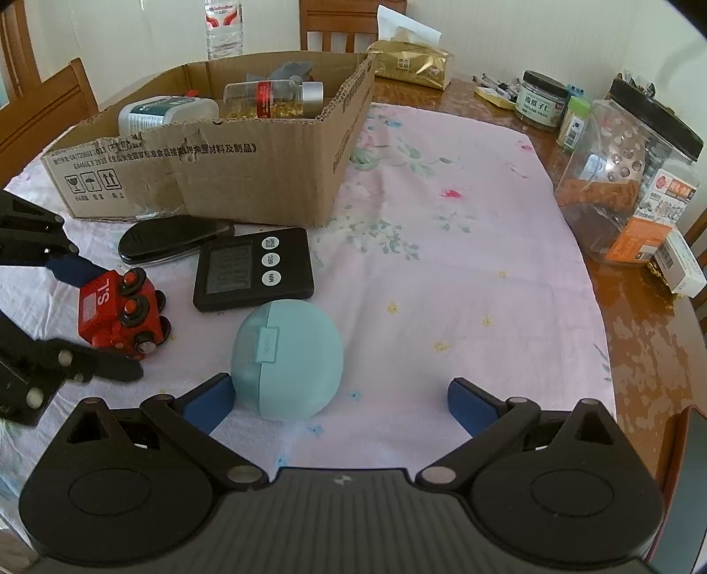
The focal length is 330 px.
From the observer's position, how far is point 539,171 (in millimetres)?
280

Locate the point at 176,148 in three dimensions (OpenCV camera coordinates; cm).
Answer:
(-9.9, -9.2, 16.2)

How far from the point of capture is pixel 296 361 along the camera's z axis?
13.5 centimetres

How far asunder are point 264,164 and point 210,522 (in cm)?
17.0

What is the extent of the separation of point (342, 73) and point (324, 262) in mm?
268

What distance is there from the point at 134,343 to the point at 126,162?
0.413 feet

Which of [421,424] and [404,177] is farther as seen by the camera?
[404,177]

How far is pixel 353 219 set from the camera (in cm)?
21.8

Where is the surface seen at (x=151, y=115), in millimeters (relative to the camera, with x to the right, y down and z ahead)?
(-159, -156, 206)

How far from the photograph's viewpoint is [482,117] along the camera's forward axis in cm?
36.3

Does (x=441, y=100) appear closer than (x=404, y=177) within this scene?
No

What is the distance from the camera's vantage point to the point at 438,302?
0.18 meters

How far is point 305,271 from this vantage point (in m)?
0.18

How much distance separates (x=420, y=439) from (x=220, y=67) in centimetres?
44.3

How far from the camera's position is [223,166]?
0.17 m

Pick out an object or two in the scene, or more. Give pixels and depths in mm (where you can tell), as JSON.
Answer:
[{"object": "teal oval case", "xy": [287, 358], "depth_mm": 136}, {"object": "large clear jar", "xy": [627, 176]}, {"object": "gold bag", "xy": [410, 61], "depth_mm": 396}, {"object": "water bottle", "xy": [222, 26]}]

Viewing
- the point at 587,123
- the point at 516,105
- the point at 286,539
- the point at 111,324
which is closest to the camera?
the point at 286,539

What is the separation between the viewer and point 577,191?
0.742ft
